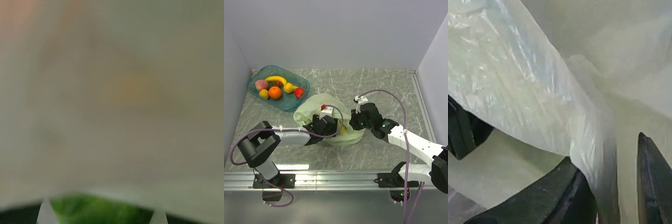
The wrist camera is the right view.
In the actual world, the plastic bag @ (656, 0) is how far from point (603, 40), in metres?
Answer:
0.037 m
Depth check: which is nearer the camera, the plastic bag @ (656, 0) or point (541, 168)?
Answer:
the plastic bag @ (656, 0)
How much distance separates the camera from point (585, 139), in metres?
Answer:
0.127 m
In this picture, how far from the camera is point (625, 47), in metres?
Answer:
0.230 m
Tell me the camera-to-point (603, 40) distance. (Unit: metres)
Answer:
0.235 m
